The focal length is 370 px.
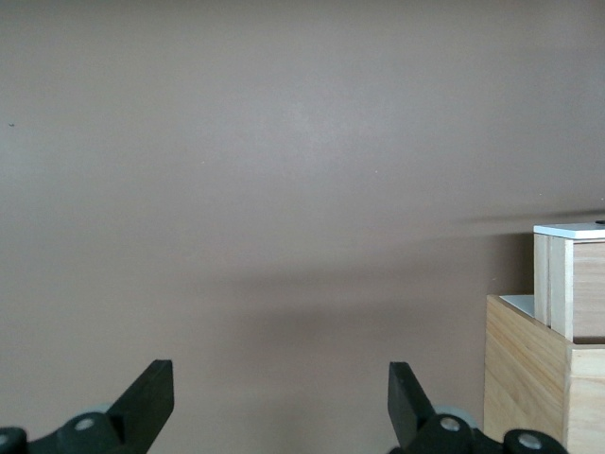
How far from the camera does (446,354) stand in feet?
1.94

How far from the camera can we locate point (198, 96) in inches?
21.91

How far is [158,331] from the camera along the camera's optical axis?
1.976ft

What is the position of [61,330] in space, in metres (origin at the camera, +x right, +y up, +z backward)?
(-0.408, -0.166, -0.607)

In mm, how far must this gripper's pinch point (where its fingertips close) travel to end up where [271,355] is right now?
460

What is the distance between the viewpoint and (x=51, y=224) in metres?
0.59

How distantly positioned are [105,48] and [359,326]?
58.4cm

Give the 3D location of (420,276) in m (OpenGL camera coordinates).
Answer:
(0.182, -0.072, -0.580)

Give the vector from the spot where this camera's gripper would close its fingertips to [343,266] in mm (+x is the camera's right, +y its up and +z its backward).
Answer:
(71, 7, -417)

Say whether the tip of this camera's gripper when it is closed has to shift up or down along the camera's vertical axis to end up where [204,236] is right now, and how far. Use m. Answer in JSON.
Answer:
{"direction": "up", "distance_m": 0.053}

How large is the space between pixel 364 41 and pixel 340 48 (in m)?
0.04

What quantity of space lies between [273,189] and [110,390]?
441 millimetres

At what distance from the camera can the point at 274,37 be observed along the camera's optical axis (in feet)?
1.78

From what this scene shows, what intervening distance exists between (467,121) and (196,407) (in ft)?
2.08

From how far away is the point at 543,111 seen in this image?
543 millimetres

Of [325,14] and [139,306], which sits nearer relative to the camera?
[325,14]

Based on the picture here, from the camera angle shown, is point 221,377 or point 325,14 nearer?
point 325,14

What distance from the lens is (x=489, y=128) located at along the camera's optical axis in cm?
54.8

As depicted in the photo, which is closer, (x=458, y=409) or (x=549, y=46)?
(x=549, y=46)

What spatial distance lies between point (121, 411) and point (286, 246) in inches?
18.40

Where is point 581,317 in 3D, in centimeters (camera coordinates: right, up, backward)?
(31.8, -9.9, -41.8)

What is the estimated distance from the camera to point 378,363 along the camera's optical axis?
0.59m

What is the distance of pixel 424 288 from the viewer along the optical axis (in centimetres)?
58.2

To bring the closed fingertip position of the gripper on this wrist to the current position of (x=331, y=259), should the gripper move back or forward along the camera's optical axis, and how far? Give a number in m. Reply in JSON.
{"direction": "forward", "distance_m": 0.417}

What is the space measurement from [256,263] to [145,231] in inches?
7.34
